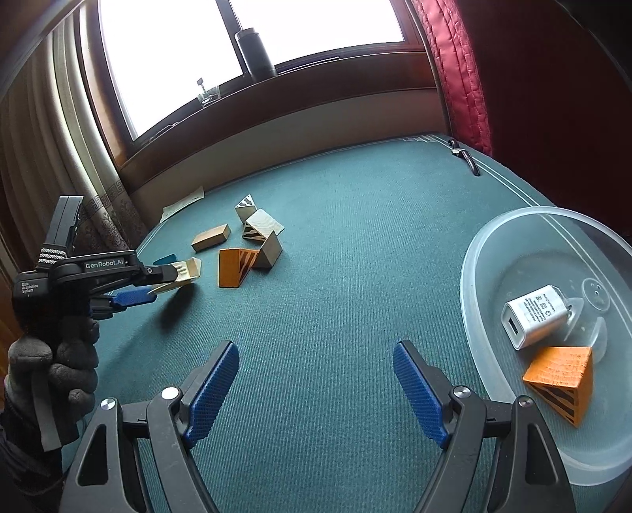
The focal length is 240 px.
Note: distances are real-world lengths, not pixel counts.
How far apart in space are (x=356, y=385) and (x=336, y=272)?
10.6 centimetres

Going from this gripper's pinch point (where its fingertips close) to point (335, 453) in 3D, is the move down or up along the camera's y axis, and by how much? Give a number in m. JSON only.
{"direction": "down", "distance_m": 0.061}

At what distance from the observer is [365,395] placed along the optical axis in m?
0.130

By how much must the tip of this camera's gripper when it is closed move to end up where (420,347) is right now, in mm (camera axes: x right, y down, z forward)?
(65, 9, 13)

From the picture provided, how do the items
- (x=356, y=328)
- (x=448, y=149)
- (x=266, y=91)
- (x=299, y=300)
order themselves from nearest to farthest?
(x=356, y=328) → (x=299, y=300) → (x=448, y=149) → (x=266, y=91)

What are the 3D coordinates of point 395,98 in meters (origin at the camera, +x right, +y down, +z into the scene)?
(0.197, -0.451, 0.466)

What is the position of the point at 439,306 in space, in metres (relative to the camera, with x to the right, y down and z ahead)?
(0.088, 0.021, 0.158)

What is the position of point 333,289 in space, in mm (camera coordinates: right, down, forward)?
(13, 10, 202)

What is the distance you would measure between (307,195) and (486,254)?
0.283m

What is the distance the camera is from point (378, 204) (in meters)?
0.284

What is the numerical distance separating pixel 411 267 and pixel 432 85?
0.582m

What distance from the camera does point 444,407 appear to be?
0.209ft

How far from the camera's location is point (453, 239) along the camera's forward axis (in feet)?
0.665

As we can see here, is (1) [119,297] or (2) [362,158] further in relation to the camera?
(2) [362,158]

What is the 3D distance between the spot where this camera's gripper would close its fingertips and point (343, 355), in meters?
0.034

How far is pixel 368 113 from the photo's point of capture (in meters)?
0.500

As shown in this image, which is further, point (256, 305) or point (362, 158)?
point (362, 158)

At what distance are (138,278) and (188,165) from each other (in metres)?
0.589

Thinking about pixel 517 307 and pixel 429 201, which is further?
pixel 429 201

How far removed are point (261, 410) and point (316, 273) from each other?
128mm

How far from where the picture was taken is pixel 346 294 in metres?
0.194

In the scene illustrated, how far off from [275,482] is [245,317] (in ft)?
0.459

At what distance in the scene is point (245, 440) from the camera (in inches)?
4.91

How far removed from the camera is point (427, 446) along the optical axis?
9.6 centimetres

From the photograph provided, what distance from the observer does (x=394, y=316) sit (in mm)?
165

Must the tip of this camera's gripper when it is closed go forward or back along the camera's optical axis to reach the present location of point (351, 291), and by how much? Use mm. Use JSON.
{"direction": "forward", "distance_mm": 66}

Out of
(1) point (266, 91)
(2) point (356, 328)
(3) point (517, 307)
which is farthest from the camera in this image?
(1) point (266, 91)
